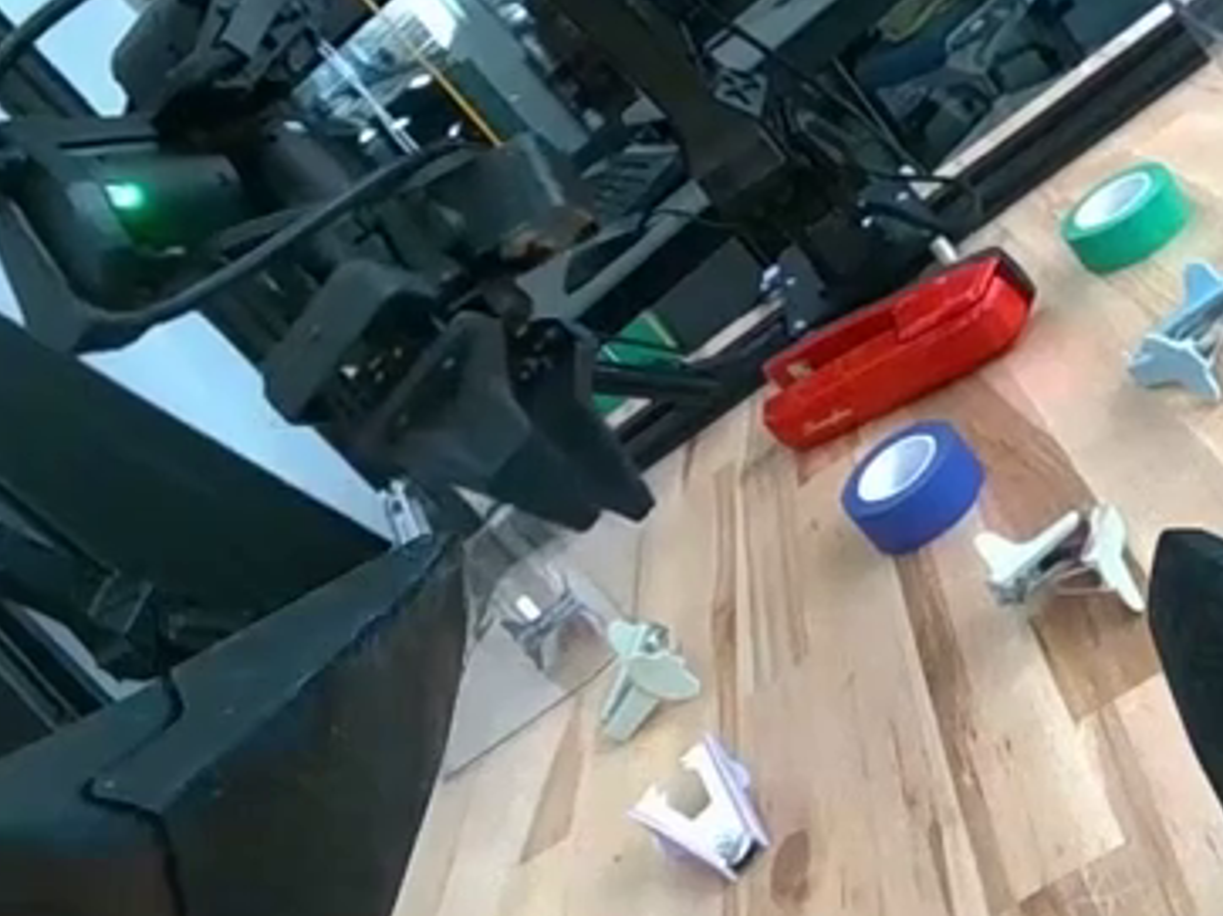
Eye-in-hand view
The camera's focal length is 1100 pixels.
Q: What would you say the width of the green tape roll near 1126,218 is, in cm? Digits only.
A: 6
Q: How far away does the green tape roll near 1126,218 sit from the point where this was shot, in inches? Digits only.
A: 22
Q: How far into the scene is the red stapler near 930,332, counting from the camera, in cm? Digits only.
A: 58
